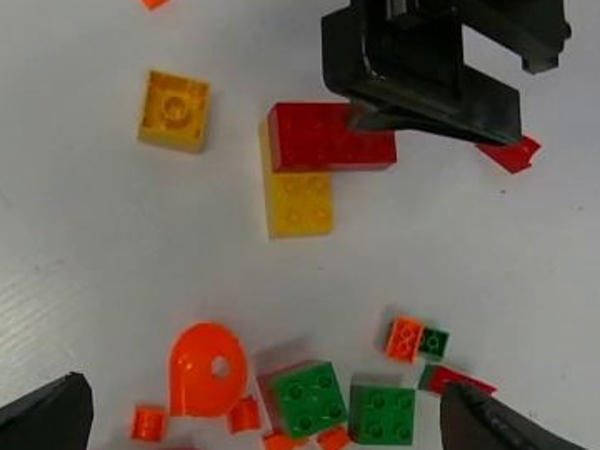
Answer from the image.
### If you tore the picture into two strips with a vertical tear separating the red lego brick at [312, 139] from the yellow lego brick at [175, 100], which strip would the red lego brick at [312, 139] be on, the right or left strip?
Right

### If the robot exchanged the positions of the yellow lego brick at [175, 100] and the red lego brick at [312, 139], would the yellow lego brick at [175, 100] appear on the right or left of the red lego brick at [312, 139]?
Right

